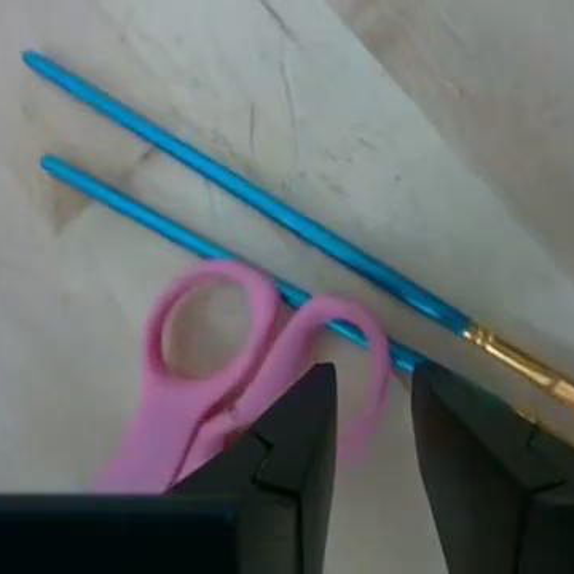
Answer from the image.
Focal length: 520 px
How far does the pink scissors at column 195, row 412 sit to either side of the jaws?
0.041 metres to the left, roughly.

